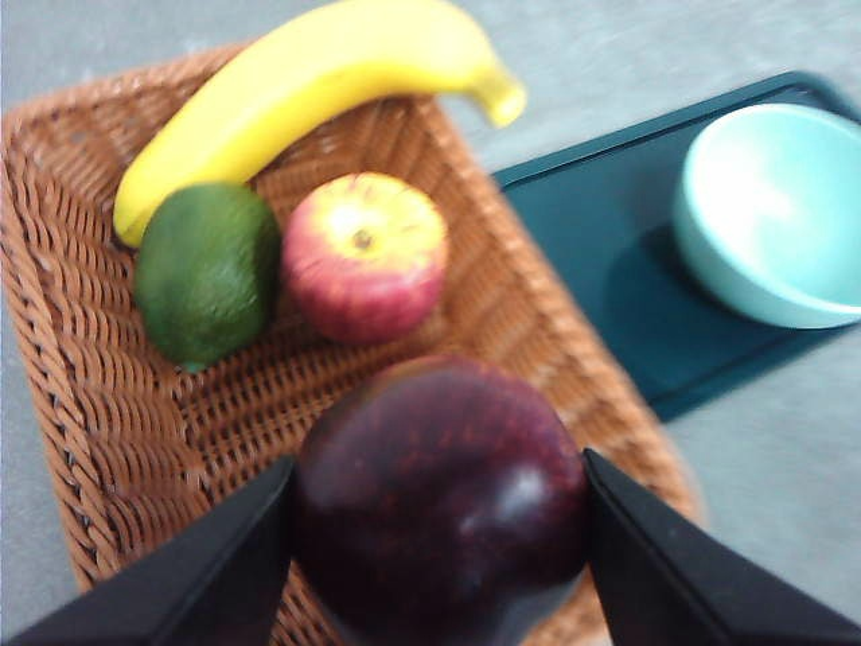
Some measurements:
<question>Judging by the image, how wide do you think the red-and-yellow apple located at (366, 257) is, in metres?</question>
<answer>0.07</answer>
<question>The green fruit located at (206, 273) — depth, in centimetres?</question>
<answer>24</answer>
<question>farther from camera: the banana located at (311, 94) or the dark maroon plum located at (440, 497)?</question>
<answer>banana</answer>
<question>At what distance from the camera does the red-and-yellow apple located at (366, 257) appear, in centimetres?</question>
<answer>24</answer>
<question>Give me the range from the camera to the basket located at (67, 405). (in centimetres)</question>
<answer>22</answer>
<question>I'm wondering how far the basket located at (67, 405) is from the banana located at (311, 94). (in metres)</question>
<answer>0.16</answer>
